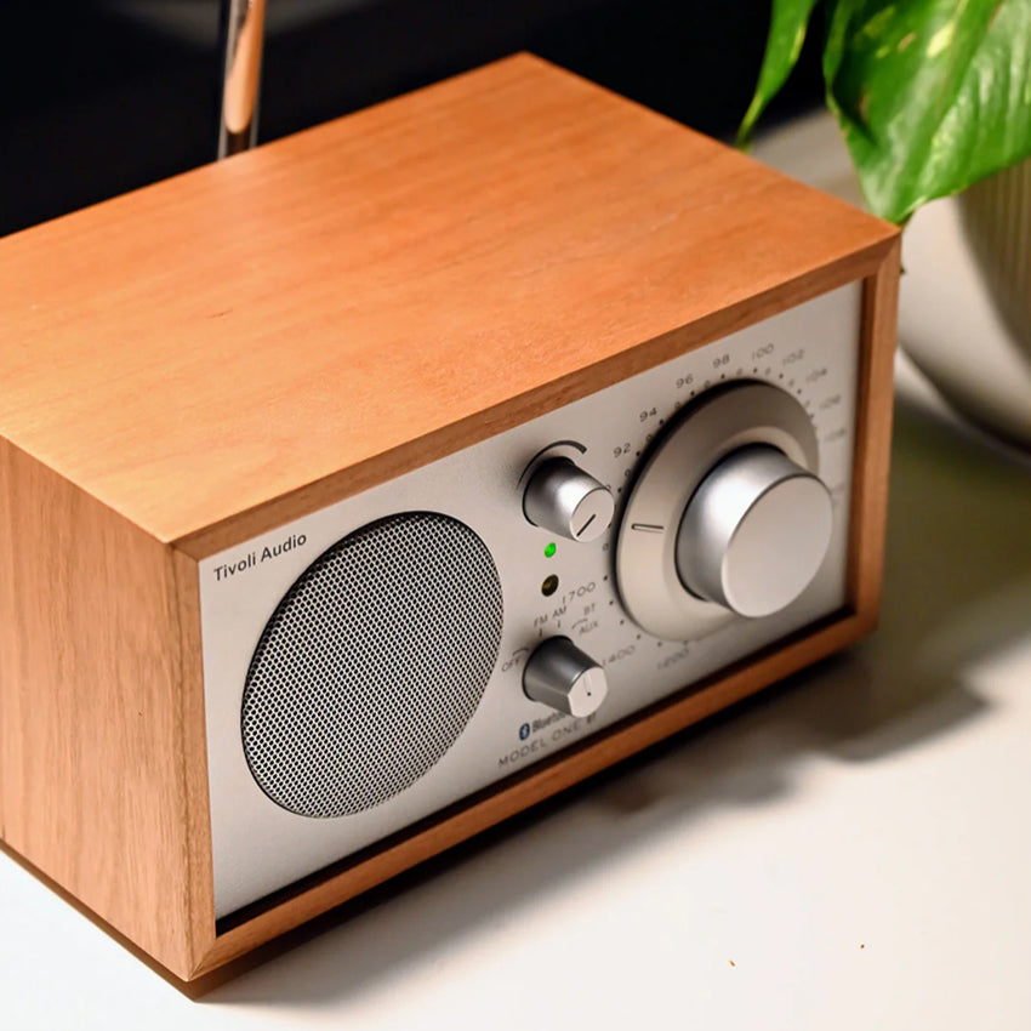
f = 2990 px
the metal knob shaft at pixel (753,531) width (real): 3.8 cm.
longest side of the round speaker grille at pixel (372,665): 7.4 cm.
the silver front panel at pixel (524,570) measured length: 18.1 cm.
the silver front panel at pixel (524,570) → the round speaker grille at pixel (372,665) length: 4.7 cm.
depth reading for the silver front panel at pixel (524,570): 68.9 cm.
